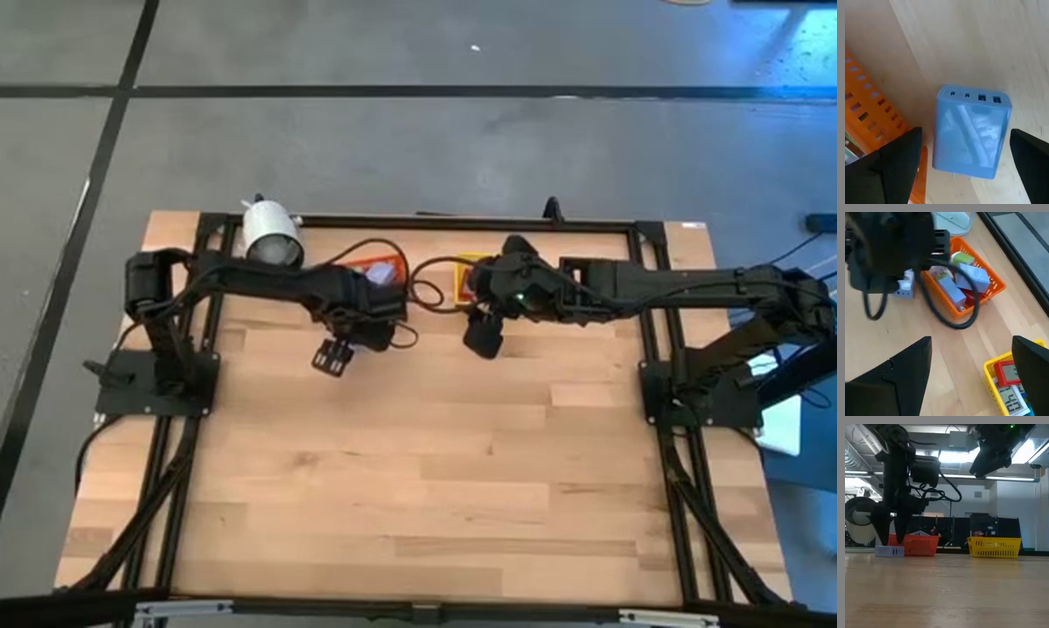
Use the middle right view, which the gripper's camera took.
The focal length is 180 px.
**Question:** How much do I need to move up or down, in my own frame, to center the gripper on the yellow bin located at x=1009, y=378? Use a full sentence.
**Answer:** In gripper coordinates, the vertical delta from the gripper's pointing axis to the yellow bin located at x=1009, y=378 is 128 millimeters down.

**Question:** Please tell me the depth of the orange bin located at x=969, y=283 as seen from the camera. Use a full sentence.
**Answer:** The estimated depth of the orange bin located at x=969, y=283 from the camera is 326 millimeters.

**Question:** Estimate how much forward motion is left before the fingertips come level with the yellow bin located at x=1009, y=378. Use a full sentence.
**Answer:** The yellow bin located at x=1009, y=378 lies ahead of the gripper tips, along the gripper axis, by 121 millimeters.

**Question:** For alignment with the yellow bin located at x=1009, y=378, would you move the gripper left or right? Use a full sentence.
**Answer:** Compared with the jaws, the yellow bin located at x=1009, y=378 is off to the right.

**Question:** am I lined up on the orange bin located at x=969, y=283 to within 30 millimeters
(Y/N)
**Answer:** Y

